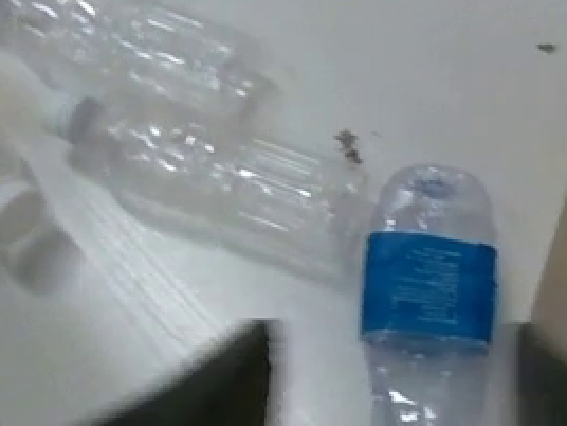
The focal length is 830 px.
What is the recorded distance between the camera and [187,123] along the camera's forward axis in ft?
1.93

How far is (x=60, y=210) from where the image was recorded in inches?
22.40

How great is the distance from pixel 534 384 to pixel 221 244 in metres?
0.44

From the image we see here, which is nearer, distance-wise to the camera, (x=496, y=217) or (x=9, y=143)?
(x=496, y=217)

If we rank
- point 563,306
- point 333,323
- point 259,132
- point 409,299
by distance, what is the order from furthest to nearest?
1. point 259,132
2. point 333,323
3. point 409,299
4. point 563,306

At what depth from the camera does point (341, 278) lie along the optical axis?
528 mm

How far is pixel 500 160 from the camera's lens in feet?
1.82

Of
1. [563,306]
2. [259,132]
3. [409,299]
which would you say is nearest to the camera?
[563,306]

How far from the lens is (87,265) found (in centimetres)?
55.1

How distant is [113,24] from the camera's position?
0.63 meters

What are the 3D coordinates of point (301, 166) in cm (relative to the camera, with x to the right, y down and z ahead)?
(1.3, -3.1, 56.6)

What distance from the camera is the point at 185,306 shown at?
53.2 cm

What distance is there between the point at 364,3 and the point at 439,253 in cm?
23.0

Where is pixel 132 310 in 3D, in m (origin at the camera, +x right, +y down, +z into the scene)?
(-0.091, 0.060, 0.534)

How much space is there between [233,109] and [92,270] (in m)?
0.14

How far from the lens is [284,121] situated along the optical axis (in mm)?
583

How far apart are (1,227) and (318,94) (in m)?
0.22

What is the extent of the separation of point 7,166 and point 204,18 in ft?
0.58

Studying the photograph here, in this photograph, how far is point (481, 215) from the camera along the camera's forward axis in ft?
1.62

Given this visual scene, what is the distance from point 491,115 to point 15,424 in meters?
0.36

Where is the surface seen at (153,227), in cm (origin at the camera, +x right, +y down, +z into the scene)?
(-8.2, 1.0, 55.7)

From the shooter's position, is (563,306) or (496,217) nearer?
(563,306)

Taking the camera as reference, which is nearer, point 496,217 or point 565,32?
point 496,217
